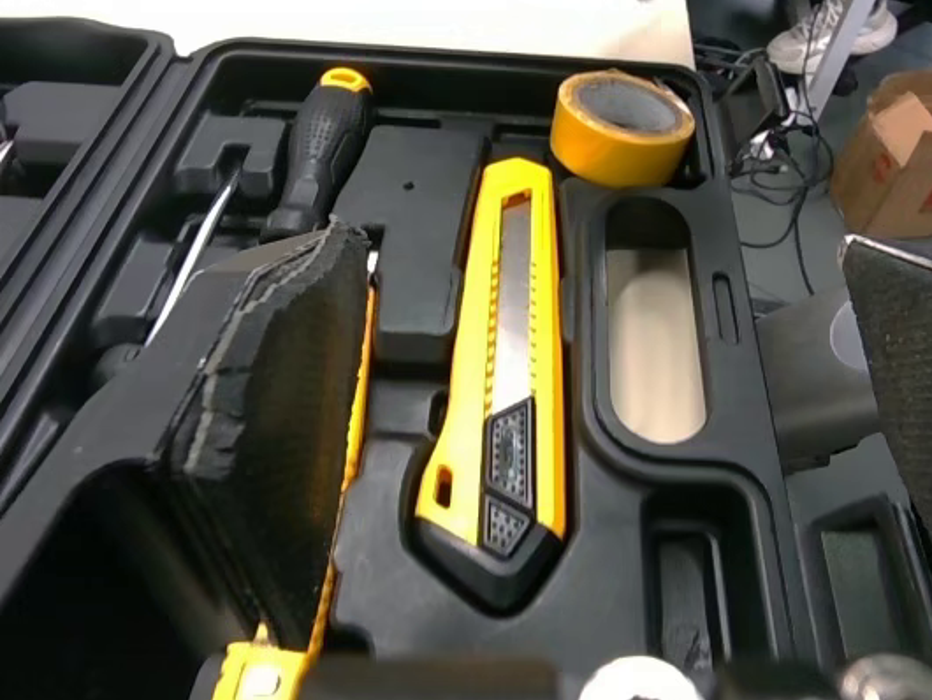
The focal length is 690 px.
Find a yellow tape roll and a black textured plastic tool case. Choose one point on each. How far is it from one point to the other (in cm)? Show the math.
Yellow tape roll: pixel (623, 131), depth ≈ 22.2 cm
Black textured plastic tool case: pixel (677, 568), depth ≈ 17.0 cm
Gap across the image ≈ 12.2 cm
Depth gap = 22.2 - 17.0 = 5.2 cm
Distance = √(gap across the image² + depth gap²) = √(12.2² + 5.2²) = 13.3 cm
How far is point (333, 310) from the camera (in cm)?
8.0
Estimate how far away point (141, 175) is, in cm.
21.3
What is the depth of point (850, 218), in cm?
116.1
